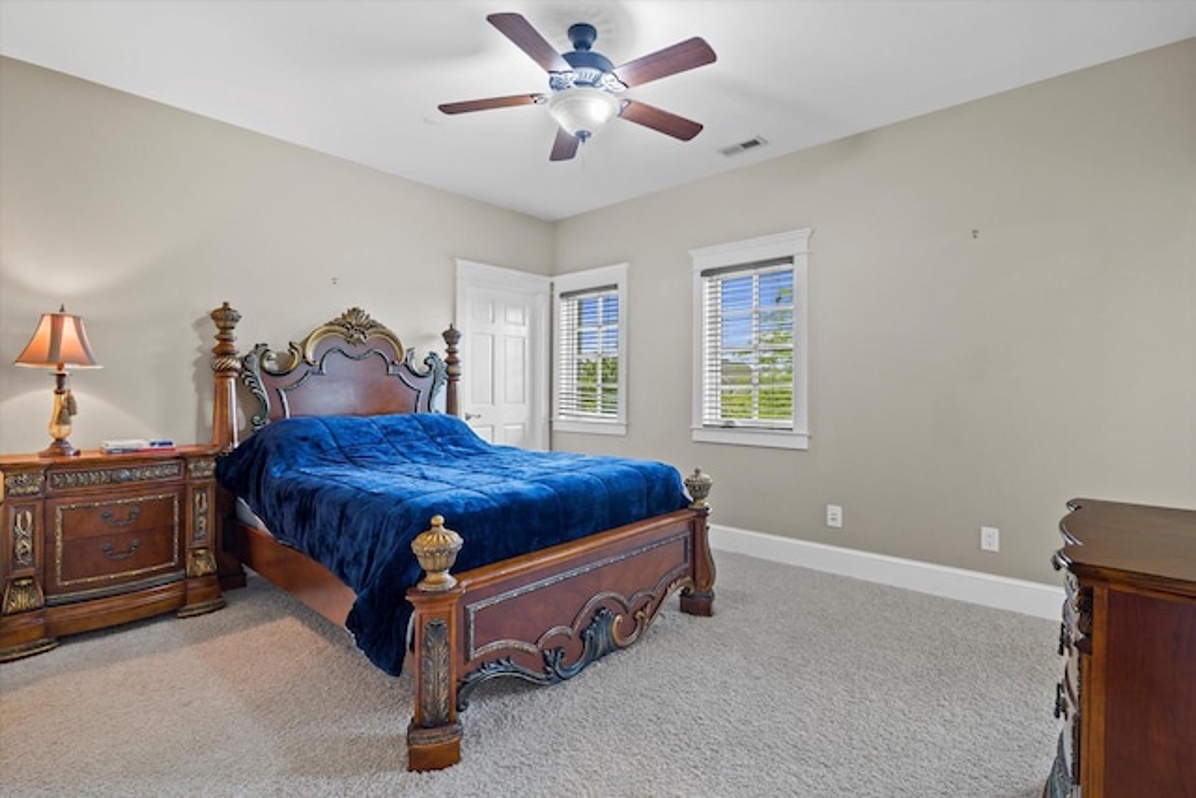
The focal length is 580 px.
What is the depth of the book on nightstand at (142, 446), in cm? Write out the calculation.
Edge pixels: (100, 447), (175, 444)
True size: about 37.7 cm
Apparent size = sqrt((175 - 100)^2 + (447 - 444)^2) = 75 px
Depth = focal length * true size / apparent size = 580 * 37.7 / 75 = 291.5 cm
